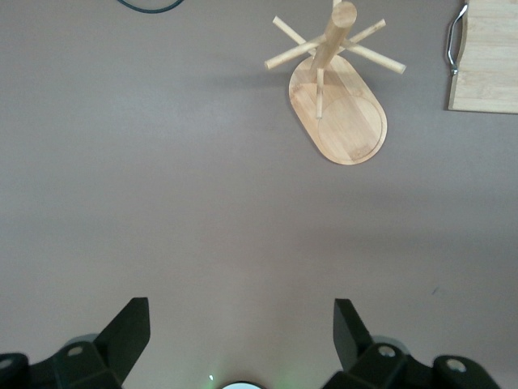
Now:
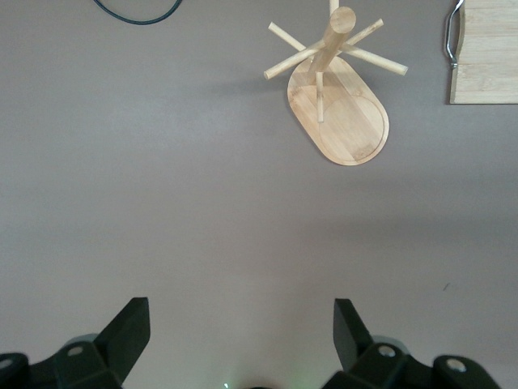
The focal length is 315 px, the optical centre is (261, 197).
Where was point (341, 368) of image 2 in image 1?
on the gripper
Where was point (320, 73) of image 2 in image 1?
[321, 70]
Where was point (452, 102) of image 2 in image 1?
[450, 108]
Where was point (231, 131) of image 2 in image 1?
[230, 124]
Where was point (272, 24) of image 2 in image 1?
[276, 18]
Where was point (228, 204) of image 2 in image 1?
[224, 196]
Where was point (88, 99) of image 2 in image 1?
[91, 83]
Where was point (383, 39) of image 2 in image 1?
[385, 40]
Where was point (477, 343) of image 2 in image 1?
[463, 348]
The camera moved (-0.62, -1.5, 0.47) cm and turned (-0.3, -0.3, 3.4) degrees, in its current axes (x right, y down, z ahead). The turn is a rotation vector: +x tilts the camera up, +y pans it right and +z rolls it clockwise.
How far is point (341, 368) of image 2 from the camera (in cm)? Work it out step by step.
Match in image 1: it moves with the camera, so can't triangulate
Estimated depth ≈ 68.1 cm
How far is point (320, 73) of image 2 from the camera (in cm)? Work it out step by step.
Match in image 1: (321, 70)
Lens distortion: small
Without the rotation = (321, 70) rotated by (0.3, 0.3, -3.4) degrees = (315, 65)
Parallax in y = 65 - 73 = -8 px, too small to triangulate
Estimated depth ≈ 46.4 cm
